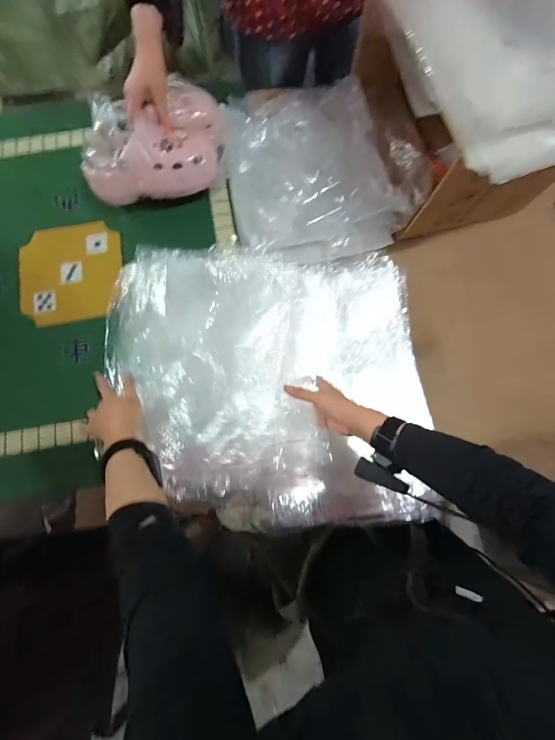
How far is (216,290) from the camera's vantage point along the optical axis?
62.5cm

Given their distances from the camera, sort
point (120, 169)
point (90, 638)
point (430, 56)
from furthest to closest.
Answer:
point (90, 638)
point (120, 169)
point (430, 56)

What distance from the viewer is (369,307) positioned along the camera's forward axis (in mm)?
635

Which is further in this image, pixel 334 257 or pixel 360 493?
pixel 334 257

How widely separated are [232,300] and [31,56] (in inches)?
28.76

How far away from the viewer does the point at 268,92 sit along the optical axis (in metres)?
0.775

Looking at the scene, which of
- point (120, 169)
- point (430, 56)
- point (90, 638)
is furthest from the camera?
point (90, 638)

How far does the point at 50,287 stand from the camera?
2.194 ft

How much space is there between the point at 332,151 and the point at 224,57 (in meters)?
0.377

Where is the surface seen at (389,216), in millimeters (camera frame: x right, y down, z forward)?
(223, -306, 657)

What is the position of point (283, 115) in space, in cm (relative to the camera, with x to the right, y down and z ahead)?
(1.1, -51.6, 67.1)

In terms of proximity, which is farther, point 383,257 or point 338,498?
point 383,257

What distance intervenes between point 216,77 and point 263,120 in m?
0.217

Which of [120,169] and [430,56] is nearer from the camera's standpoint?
[430,56]

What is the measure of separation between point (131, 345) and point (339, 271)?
422 mm

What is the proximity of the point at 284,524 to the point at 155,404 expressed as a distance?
0.306m

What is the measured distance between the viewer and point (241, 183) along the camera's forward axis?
69.0 centimetres

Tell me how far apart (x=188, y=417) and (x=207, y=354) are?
0.119 meters

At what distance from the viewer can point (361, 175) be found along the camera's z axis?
0.662 meters

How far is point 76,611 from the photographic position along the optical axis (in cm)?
68.9

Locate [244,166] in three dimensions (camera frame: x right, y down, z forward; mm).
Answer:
(-68, -421, 686)

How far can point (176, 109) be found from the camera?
0.635 m

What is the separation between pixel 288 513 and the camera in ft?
1.817
